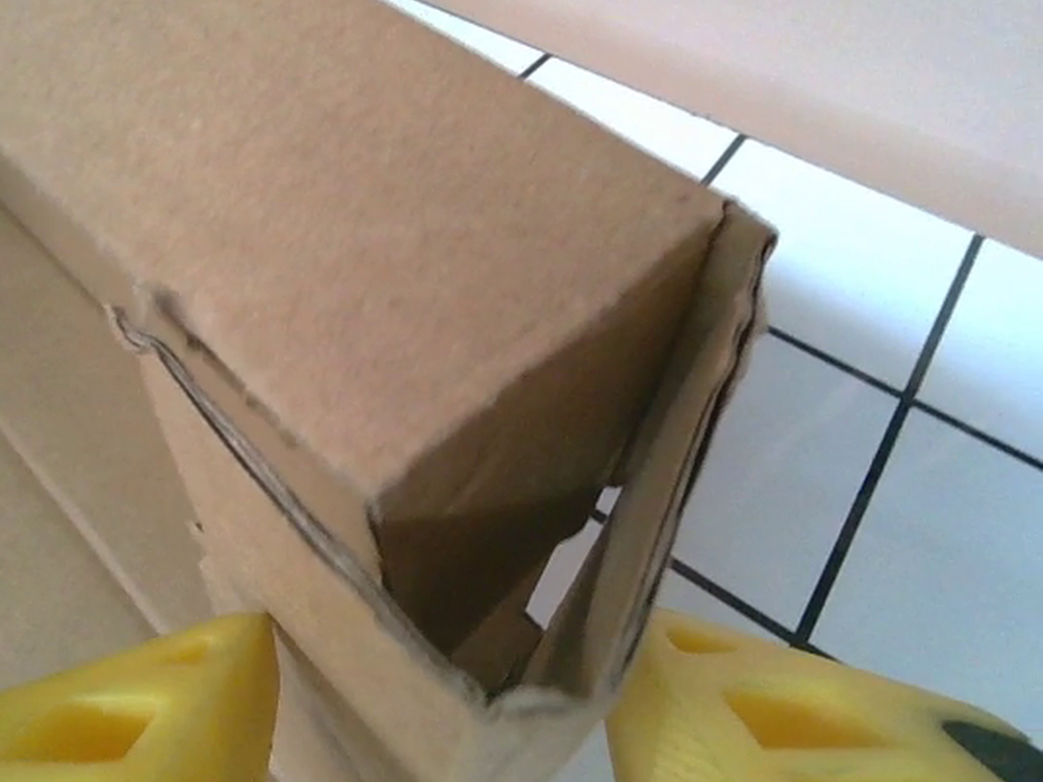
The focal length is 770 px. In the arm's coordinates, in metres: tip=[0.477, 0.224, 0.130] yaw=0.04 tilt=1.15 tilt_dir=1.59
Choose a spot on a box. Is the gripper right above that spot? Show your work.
Box: pixel (423, 314)
Spot straight below the gripper: (436, 649)
Gap right in the picture ~ -0.002 m
Gap up in the picture ~ 0.016 m
Picture right, in the arm's axes = (cos(yaw), sin(yaw)) = (cos(0.04), sin(0.04)) = (0.999, 0.040)
Picture up, in the arm's axes = (-sin(yaw), cos(yaw)) = (-0.040, 0.999)
Move = gap right * picture right + gap up * picture up = -0.002 * (0.999, 0.040) + 0.016 * (-0.040, 0.999) = (-0.003, 0.016) m
Goal = tip + move = (0.477, 0.224) + (-0.003, 0.016) = (0.474, 0.240) m
Length of the move = sqrt((-0.003)**2 + 0.016**2) = 0.016 m
Lined up (within 0.02 m)? 0.016 < 0.02, so yes
